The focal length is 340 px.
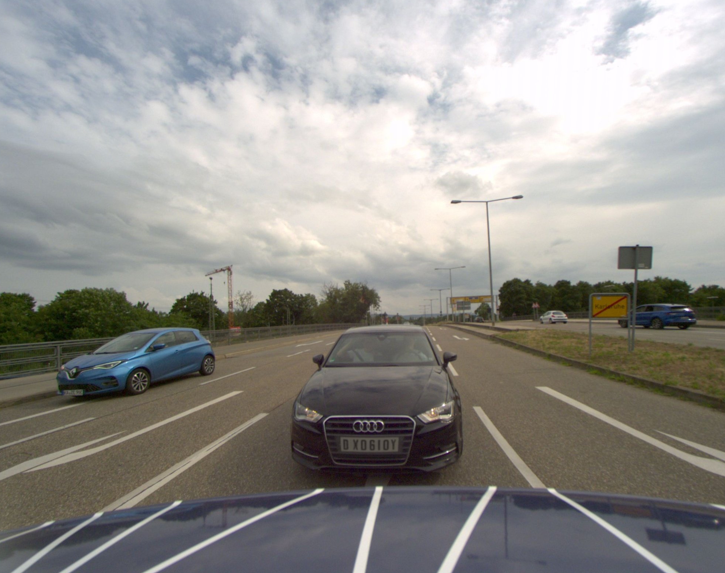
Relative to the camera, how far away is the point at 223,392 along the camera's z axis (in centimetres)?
835

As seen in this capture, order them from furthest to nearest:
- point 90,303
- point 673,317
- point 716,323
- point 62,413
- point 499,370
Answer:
point 90,303, point 716,323, point 673,317, point 499,370, point 62,413

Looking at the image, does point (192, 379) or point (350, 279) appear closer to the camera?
point (192, 379)

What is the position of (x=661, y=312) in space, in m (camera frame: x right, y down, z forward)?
(18.53, 1.61, 19.65)

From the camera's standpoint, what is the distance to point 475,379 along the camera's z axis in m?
8.02

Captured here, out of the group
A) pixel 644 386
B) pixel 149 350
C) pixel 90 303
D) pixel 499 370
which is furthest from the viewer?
pixel 90 303

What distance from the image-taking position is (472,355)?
41.6 feet

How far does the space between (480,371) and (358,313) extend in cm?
6097

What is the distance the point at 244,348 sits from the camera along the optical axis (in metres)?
20.1

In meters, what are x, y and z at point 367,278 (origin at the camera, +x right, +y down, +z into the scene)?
(1.38, -1.42, 71.42)

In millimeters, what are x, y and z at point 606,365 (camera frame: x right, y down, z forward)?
(6318, 2023, 8151)

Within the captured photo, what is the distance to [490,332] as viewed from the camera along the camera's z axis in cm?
2267

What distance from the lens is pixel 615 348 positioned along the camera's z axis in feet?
32.9

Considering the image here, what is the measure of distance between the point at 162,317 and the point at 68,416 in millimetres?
80683

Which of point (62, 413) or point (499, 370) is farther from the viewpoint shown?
point (499, 370)

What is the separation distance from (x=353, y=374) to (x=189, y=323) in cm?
7731

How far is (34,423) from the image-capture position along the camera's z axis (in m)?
6.54

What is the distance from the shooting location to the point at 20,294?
83.1 meters

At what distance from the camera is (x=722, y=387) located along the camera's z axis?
5.36m

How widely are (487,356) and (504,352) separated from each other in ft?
5.34

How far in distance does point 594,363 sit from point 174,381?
36.8ft

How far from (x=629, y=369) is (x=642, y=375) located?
0.66 metres

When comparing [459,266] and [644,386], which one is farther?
[459,266]
